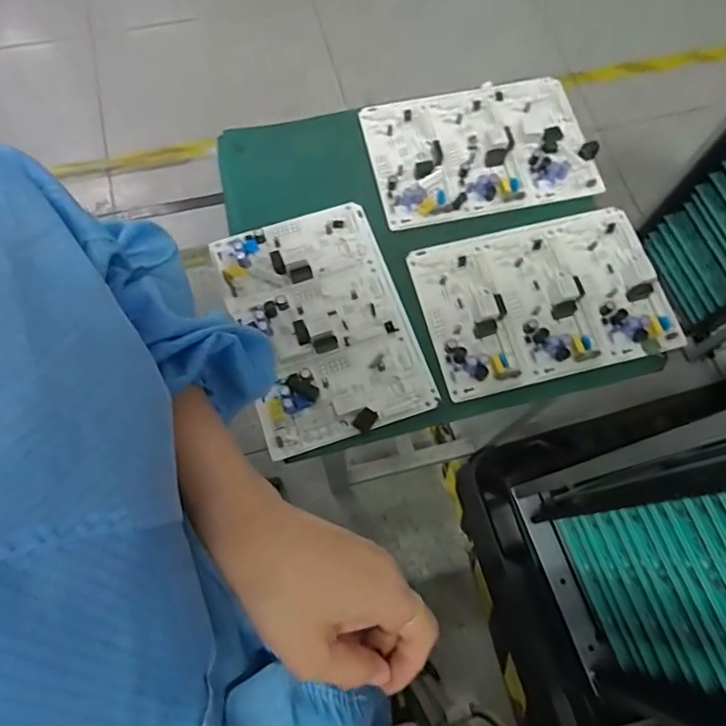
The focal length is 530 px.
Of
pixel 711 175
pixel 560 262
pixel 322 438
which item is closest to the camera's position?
pixel 322 438

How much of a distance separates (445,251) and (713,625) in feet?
1.673

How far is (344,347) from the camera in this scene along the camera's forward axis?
48.8 cm

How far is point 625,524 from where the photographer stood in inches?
26.44

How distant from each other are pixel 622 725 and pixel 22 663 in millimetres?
857

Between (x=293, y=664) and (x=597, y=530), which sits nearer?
(x=293, y=664)

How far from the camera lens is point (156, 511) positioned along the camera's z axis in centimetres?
21.3

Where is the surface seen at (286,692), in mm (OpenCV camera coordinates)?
(-54, 232, 369)

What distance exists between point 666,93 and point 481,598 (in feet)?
4.061

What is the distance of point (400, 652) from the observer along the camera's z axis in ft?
0.962

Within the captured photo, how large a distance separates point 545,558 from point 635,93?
3.726ft

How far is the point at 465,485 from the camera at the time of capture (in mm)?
1026

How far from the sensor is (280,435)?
0.460 m

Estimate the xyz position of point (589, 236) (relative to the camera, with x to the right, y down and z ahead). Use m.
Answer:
(0.220, -0.123, 0.526)

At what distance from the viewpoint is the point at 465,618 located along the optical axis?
3.245 ft

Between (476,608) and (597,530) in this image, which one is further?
(476,608)

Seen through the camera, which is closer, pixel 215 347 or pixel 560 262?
pixel 215 347

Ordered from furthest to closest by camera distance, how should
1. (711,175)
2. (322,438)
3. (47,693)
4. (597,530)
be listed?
1. (711,175)
2. (597,530)
3. (322,438)
4. (47,693)

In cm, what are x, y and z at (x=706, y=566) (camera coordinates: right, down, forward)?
(36.0, 21.4, 56.0)

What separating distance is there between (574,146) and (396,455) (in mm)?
566

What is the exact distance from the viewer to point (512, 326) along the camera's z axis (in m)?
0.495

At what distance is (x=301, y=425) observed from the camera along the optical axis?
1.514 feet

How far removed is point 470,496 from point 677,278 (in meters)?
0.588
